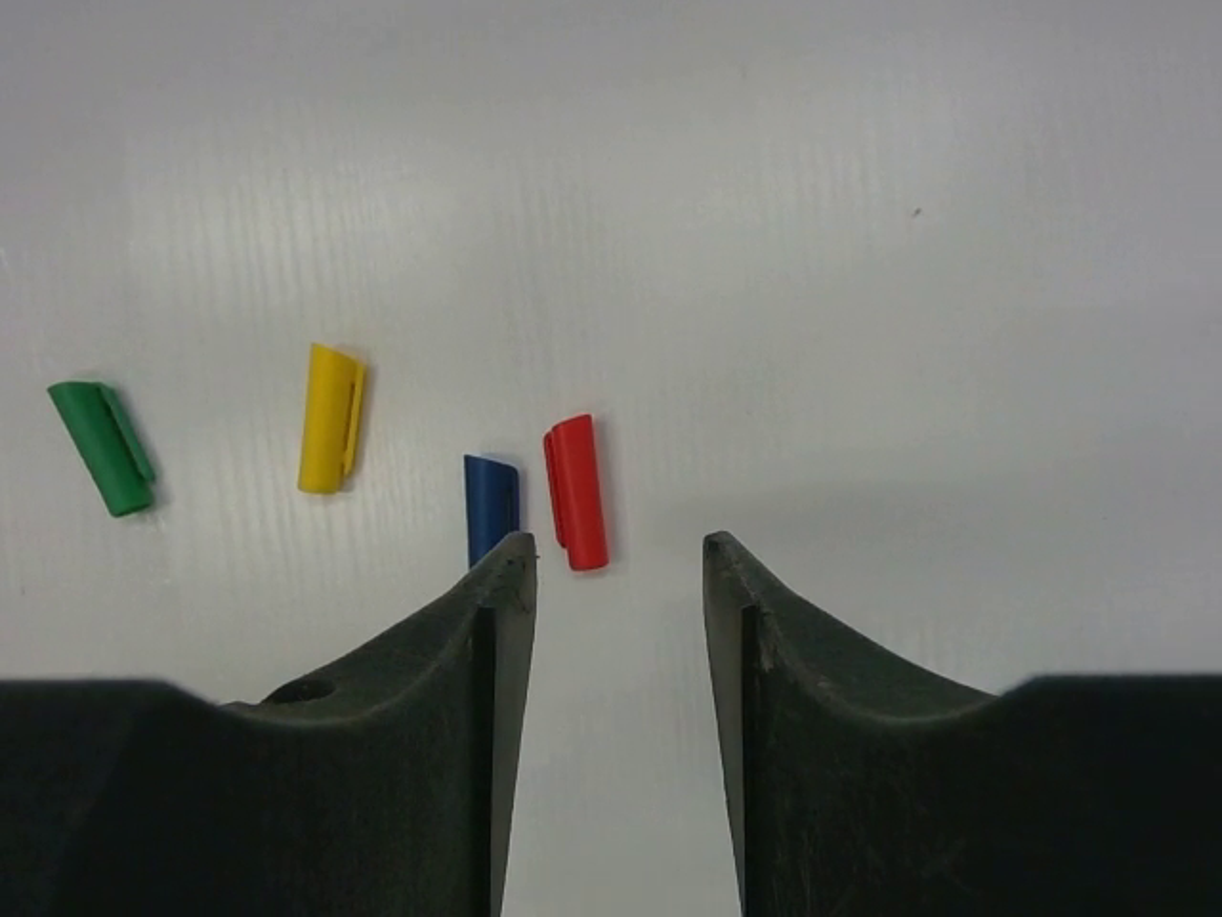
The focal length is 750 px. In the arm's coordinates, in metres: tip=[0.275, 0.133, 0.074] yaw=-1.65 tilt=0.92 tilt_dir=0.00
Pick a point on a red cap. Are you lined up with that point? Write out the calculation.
Red cap: at (569, 453)
Where the gripper would land if it went straight down: (644, 529)
Offset right in the image ≈ -0.020 m
Offset up in the image ≈ 0.022 m
Image right, in the arm's axes = (cos(yaw), sin(yaw)) = (cos(-1.65), sin(-1.65)) = (-0.079, -0.997)
Image up, in the arm's axes = (-sin(yaw), cos(yaw)) = (0.997, -0.079)
Move = offset right × image right + offset up × image up = -0.020 × (-0.079, -0.997) + 0.022 × (0.997, -0.079) = (0.024, 0.018) m
Goal = tip + move = (0.275, 0.133) + (0.024, 0.018) = (0.299, 0.151) m
Length of the move = √(0.024² + 0.018²) = 0.030 m
Lined up (within 0.02 m)? 0.030 ≥ 0.02, so no
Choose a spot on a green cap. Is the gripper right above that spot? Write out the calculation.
Green cap: at (96, 419)
Where the gripper would land if it went straight down: (644, 529)
Offset right in the image ≈ -0.157 m
Offset up in the image ≈ 0.033 m
Image right, in the arm's axes = (cos(yaw), sin(yaw)) = (cos(-1.65), sin(-1.65)) = (-0.079, -0.997)
Image up, in the arm's axes = (-sin(yaw), cos(yaw)) = (0.997, -0.079)
Move = offset right × image right + offset up × image up = -0.157 × (-0.079, -0.997) + 0.033 × (0.997, -0.079) = (0.045, 0.154) m
Goal = tip + move = (0.275, 0.133) + (0.045, 0.154) = (0.320, 0.287) m
Length of the move = √(0.045² + 0.154²) = 0.160 m
Lined up (within 0.02 m)? 0.160 ≥ 0.02, so no
